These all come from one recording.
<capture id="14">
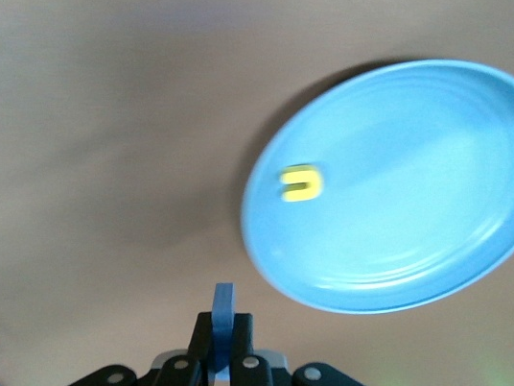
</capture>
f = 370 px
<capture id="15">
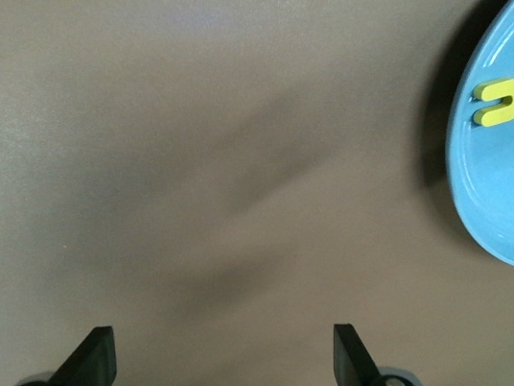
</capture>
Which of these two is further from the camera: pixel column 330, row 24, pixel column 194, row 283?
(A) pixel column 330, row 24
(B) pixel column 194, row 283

B

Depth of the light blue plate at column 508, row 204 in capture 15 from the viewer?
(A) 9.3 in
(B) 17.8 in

A

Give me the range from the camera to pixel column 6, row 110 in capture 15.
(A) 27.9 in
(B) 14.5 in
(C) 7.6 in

C

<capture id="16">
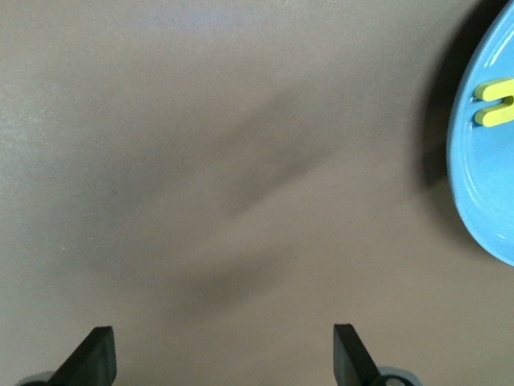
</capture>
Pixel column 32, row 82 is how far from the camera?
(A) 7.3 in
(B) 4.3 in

A

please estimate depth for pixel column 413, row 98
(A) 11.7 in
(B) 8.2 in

B

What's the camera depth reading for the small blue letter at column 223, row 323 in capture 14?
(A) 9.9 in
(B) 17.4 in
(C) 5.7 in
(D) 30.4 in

C

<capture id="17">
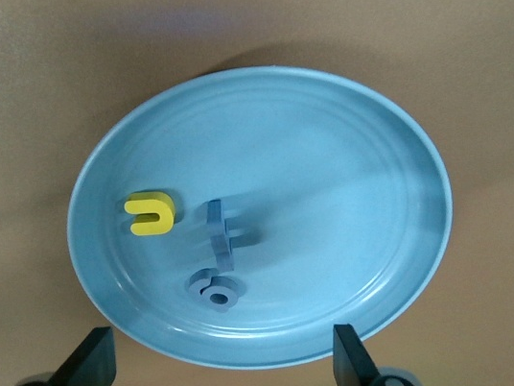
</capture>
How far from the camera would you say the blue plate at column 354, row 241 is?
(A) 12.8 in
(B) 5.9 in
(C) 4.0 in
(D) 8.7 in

D

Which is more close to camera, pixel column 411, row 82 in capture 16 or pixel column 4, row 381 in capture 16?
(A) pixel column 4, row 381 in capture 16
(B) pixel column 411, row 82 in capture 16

B

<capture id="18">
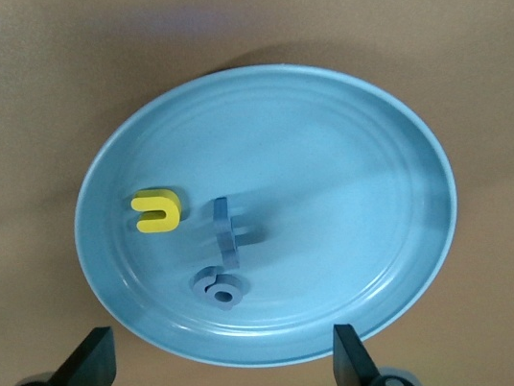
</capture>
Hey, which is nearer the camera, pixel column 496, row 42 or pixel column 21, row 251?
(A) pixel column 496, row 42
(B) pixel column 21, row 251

A

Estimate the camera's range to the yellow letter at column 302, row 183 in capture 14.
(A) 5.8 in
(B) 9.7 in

B

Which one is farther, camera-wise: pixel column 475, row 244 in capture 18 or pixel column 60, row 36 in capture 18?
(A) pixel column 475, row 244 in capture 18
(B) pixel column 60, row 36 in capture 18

A

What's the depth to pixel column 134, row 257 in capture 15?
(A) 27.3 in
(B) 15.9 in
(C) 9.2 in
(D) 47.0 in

C

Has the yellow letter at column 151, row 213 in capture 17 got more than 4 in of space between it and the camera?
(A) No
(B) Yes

B

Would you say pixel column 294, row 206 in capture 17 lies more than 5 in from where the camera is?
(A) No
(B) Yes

B

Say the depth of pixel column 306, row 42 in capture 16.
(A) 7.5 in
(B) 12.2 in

A

